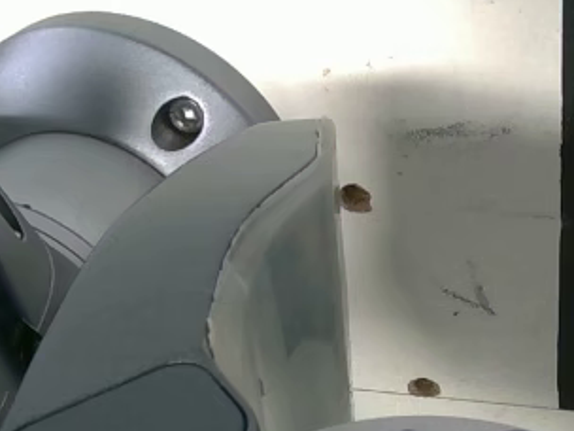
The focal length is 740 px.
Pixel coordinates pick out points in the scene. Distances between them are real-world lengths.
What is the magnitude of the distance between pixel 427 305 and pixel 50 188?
0.107m

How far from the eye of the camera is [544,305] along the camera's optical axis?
0.195 meters

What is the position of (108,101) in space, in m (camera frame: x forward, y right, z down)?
(0.177, -0.042, -0.027)

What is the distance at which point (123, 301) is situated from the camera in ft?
0.275

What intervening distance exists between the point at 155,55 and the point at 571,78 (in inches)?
3.77

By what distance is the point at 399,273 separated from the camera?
0.669 ft

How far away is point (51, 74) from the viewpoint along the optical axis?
0.589 ft

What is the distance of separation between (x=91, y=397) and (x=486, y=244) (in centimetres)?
13.7

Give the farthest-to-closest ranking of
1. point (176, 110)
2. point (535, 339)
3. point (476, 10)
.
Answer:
point (535, 339) > point (176, 110) > point (476, 10)

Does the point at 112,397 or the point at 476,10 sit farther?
the point at 476,10

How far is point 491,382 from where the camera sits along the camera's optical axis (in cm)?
21.7

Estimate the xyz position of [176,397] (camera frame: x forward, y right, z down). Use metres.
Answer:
(0.072, -0.011, 0.017)

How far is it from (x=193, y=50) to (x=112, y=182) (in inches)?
1.52

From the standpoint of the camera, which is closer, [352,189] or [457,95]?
[457,95]

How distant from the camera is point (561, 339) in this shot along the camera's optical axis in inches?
7.88

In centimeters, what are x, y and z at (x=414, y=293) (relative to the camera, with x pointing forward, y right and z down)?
(20.7, 3.6, 2.2)

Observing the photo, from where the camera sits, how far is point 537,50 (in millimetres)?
157

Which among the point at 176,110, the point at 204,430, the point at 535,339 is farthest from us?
the point at 535,339

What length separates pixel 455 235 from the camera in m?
0.191

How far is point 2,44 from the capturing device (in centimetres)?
19.0

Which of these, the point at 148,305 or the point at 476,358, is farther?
the point at 476,358

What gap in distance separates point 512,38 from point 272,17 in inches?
2.17
